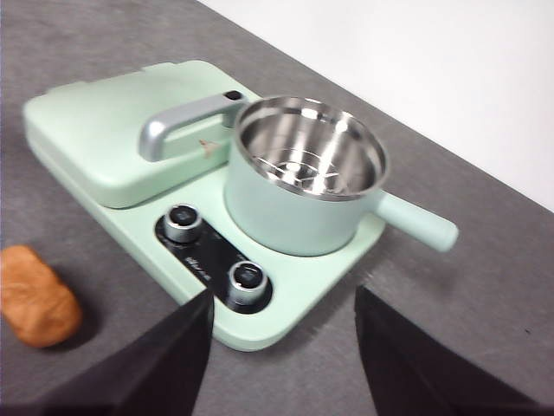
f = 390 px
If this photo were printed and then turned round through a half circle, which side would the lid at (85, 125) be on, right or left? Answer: right
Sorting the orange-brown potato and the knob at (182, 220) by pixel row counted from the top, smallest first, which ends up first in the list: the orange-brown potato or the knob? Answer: the knob
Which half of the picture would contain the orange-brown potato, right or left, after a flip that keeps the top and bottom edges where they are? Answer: right
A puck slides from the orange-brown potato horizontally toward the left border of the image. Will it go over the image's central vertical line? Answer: no
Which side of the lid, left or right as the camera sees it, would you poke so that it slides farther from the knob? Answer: right
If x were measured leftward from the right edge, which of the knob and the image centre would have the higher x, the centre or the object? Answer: the object
